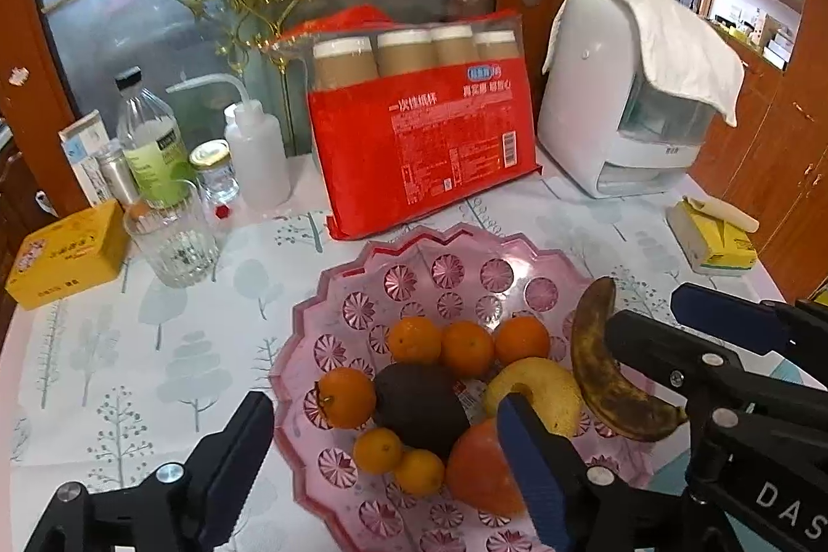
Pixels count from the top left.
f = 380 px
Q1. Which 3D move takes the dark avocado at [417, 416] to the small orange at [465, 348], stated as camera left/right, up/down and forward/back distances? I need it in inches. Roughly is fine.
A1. right: 2 in; up: 1 in; forward: 2 in

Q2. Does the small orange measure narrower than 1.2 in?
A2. no

